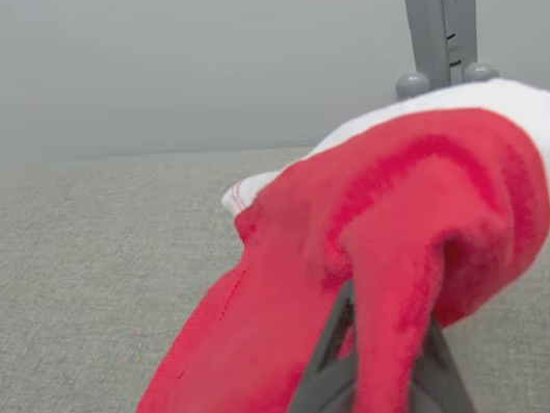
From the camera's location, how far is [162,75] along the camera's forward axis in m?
0.672

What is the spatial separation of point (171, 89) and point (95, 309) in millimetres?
454

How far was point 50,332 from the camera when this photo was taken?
0.278 meters

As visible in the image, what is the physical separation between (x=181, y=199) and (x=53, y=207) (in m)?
0.094

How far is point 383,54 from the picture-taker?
553 mm

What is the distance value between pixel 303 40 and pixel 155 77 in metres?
0.205

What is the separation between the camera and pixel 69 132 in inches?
31.88

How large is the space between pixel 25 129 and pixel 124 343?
667 millimetres

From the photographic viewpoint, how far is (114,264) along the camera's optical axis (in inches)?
11.85

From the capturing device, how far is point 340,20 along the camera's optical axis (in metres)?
0.539

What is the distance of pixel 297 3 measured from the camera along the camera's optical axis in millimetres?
542

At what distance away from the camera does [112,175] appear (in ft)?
1.249

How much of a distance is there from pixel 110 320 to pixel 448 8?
42.5 centimetres

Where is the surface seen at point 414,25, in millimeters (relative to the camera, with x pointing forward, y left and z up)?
(519, -141, 185)

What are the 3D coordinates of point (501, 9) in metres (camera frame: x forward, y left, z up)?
(0.483, -0.220, 0.194)

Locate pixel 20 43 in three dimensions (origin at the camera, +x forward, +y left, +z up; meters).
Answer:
(0.701, 0.304, 0.196)

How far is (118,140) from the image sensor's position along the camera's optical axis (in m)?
0.790

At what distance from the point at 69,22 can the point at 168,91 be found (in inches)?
4.97
